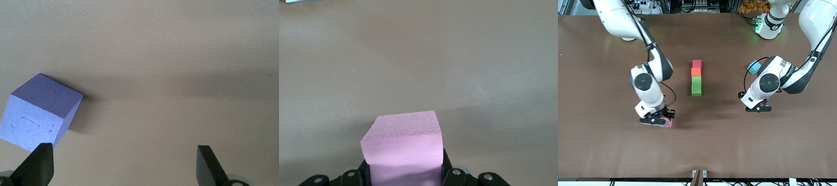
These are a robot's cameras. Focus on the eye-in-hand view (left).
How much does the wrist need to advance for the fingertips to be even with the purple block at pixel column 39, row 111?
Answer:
~8.6 centimetres.
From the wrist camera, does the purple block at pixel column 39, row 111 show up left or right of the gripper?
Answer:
Left.
